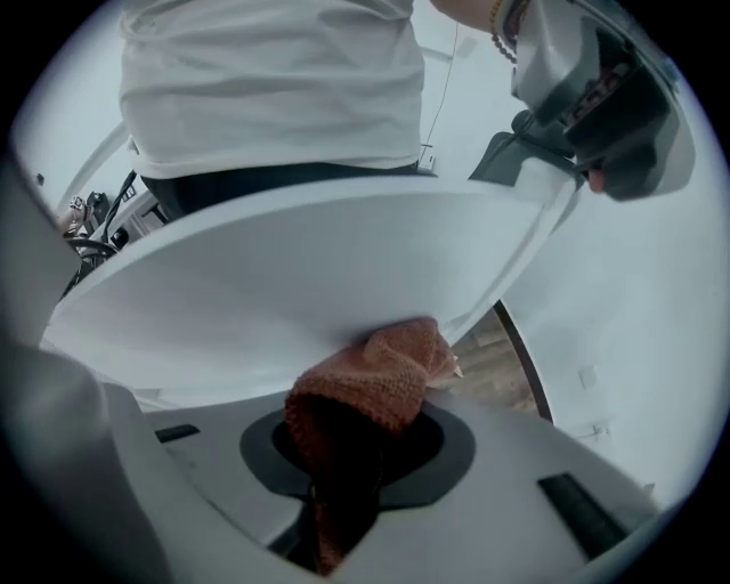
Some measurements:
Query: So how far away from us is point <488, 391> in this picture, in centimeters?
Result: 68.5 centimeters.
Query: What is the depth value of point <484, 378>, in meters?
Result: 0.722 meters.
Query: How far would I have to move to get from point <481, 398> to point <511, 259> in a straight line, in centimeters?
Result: 93.8 centimeters.
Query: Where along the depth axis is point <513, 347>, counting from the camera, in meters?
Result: 0.799 meters.
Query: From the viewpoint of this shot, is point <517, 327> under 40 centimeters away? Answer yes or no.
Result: No.
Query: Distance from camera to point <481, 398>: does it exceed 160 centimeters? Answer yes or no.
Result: No.
